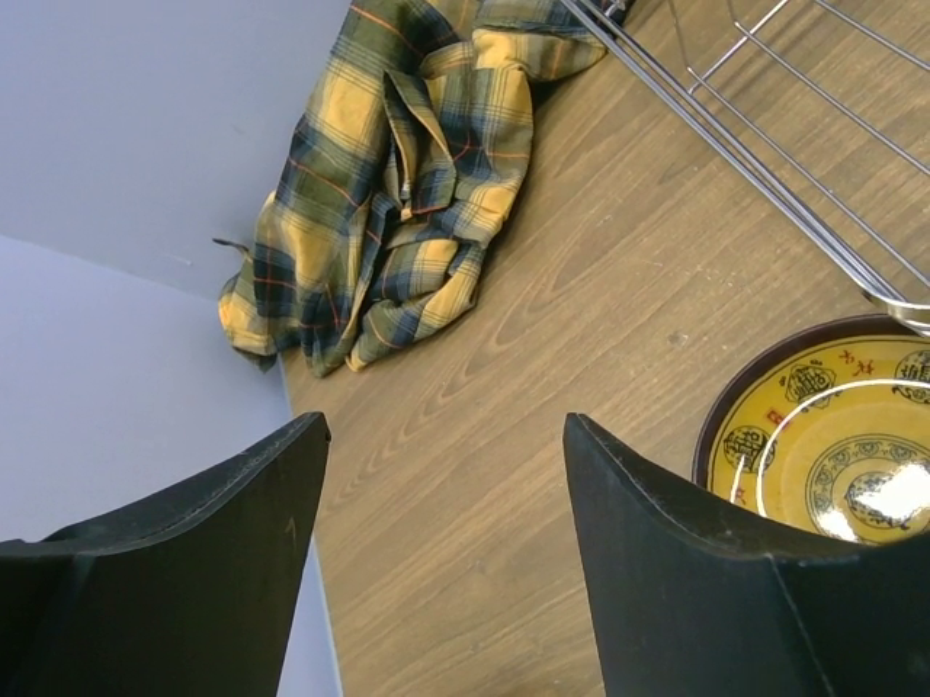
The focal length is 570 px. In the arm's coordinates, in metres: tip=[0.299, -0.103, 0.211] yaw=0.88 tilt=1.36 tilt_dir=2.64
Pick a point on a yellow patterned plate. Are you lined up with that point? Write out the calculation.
Yellow patterned plate: at (829, 407)
Spot straight below the gripper: (723, 507)
Error right in the picture ≈ 0.056 m
Error up in the picture ≈ 0.037 m
Picture right, in the arm's axes = (cos(yaw), sin(yaw)) = (cos(0.88), sin(0.88)) = (0.637, 0.771)
Picture up, in the arm's axes = (-sin(yaw), cos(yaw)) = (-0.771, 0.637)
Move = error right × picture right + error up × picture up = 0.056 × (0.637, 0.771) + 0.037 × (-0.771, 0.637) = (0.007, 0.067) m
Goal = tip + move = (0.299, -0.103) + (0.007, 0.067) = (0.306, -0.036) m
Length of the move = √(0.007² + 0.067²) = 0.067 m
Lined up (within 0.02 m)? 0.067 ≥ 0.02, so no
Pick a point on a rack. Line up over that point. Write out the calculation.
Rack: at (757, 58)
Spot straight below the gripper: (723, 507)
Error right in the picture ≈ 0.069 m
Error up in the picture ≈ 0.248 m
Picture right, in the arm's axes = (cos(yaw), sin(yaw)) = (cos(0.88), sin(0.88)) = (0.637, 0.771)
Picture up, in the arm's axes = (-sin(yaw), cos(yaw)) = (-0.771, 0.637)
Move = error right × picture right + error up × picture up = 0.069 × (0.637, 0.771) + 0.248 × (-0.771, 0.637) = (-0.147, 0.211) m
Goal = tip + move = (0.299, -0.103) + (-0.147, 0.211) = (0.152, 0.108) m
Length of the move = √((-0.147)² + 0.211²) = 0.257 m
Already lined up (within 0.02 m)? 0.257 ≥ 0.02, so no
